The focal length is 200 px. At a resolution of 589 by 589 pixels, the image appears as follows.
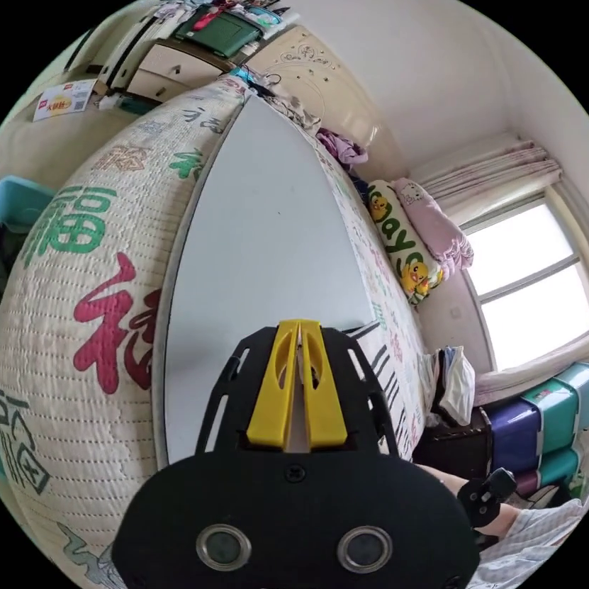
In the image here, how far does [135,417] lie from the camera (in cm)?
9.8

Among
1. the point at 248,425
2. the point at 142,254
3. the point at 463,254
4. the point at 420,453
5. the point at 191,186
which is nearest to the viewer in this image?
the point at 248,425

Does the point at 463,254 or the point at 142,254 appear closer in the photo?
the point at 142,254

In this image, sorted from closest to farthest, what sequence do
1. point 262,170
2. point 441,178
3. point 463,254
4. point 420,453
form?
point 262,170 < point 420,453 < point 463,254 < point 441,178

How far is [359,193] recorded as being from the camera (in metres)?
1.587

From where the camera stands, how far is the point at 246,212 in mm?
274

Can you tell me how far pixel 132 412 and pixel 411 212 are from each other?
1690 millimetres

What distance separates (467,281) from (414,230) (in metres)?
0.903

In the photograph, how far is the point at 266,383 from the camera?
3.03 inches

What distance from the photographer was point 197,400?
0.128m

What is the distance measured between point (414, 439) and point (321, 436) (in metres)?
0.819

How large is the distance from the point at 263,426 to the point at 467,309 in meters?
2.011

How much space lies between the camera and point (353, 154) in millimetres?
1480

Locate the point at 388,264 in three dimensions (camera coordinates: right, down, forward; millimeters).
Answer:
(612, -209, 1210)

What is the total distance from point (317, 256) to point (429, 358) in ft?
3.532

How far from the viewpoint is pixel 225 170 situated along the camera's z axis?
28.0cm

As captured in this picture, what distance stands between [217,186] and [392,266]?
4.396 ft

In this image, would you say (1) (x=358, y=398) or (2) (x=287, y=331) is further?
(2) (x=287, y=331)

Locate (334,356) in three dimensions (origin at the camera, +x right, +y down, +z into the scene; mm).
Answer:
(19, 30, 91)

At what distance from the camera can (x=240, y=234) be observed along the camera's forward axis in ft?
0.807

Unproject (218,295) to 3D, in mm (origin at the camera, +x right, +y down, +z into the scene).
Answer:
(-74, 0, 186)

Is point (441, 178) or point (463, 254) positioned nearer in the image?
point (463, 254)
